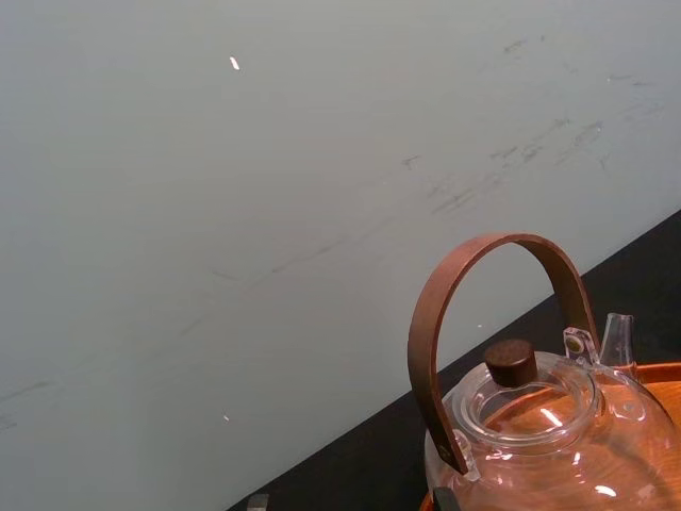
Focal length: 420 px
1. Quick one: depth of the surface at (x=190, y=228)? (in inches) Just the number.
14.6
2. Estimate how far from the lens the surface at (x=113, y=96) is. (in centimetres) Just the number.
33.9
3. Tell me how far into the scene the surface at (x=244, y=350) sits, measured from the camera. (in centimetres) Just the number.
40.4
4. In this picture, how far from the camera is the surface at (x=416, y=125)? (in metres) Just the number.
0.407
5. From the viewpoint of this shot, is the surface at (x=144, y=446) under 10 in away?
no
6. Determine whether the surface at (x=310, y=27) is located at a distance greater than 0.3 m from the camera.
yes
